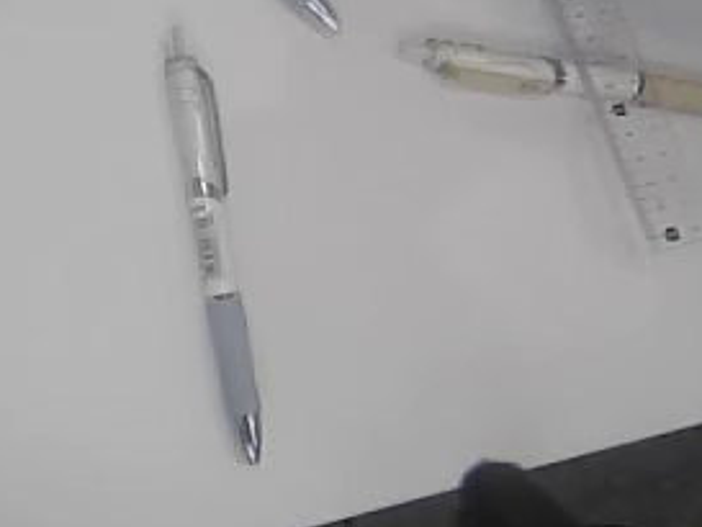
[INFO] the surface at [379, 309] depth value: 0.443 metres.
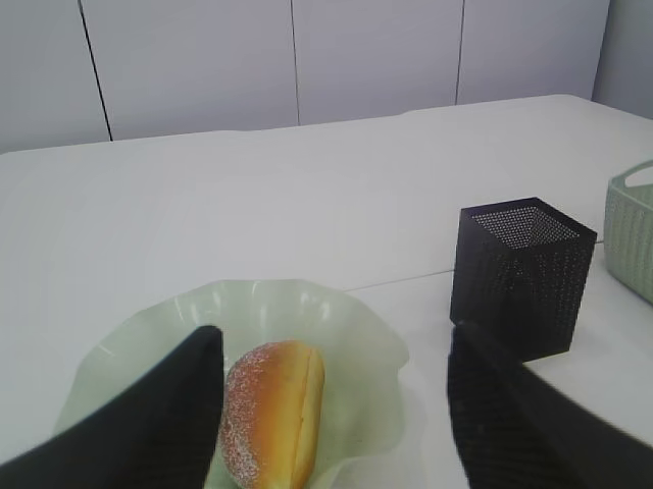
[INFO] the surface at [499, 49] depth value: 1.164 metres.
